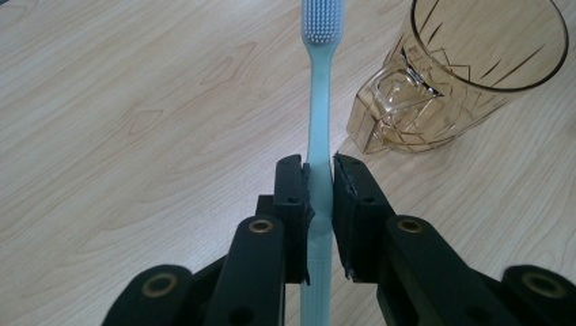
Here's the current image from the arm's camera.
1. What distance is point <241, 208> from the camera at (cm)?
22 cm
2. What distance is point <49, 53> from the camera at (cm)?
25 cm
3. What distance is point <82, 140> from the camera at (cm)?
23 cm
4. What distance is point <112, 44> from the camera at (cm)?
26 cm
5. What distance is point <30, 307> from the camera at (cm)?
19 cm
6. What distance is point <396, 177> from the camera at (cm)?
22 cm
